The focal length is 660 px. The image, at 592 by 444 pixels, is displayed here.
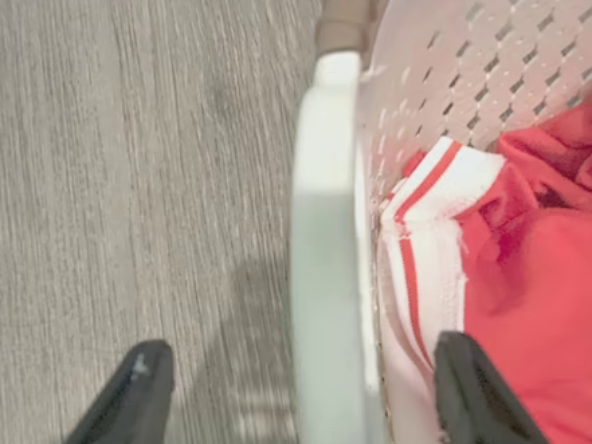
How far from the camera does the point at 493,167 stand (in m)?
0.215

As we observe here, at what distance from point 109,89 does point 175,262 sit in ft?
0.275

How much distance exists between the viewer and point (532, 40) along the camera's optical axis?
0.633 ft

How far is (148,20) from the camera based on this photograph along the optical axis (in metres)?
0.303

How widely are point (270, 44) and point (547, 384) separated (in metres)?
0.186

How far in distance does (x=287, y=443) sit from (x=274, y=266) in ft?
0.232

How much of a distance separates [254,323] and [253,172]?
2.52 inches

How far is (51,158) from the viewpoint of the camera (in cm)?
28.9

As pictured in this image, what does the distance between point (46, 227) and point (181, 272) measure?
61mm

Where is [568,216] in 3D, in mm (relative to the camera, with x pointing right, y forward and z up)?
(86, 206, 2)

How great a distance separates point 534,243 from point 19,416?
206 mm

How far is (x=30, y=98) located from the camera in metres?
0.297

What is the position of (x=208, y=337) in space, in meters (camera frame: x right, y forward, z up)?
(-0.035, 0.264, -0.047)

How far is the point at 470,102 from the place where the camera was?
0.206m

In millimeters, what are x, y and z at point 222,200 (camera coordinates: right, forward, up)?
(-31, 279, 9)

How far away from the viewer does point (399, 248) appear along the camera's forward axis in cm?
19.7

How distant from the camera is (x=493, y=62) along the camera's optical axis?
0.646ft

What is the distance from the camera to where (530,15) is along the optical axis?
0.184m
